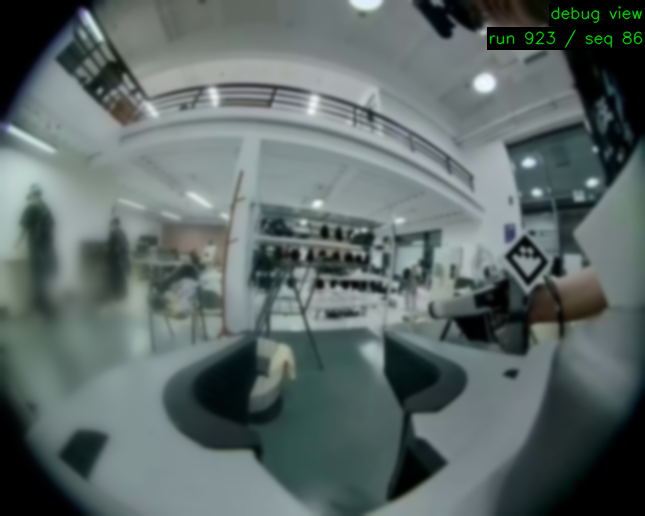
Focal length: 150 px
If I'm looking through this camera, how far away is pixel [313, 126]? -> I'd estimate 5.5 ft.
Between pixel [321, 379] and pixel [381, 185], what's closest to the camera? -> Should be pixel [321, 379].
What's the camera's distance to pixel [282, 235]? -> It's about 6.1 ft away.
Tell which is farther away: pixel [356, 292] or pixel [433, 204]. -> The more distant is pixel [433, 204].
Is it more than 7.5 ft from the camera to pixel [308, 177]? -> yes
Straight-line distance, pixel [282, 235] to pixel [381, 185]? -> That's roughly 8.4 ft.
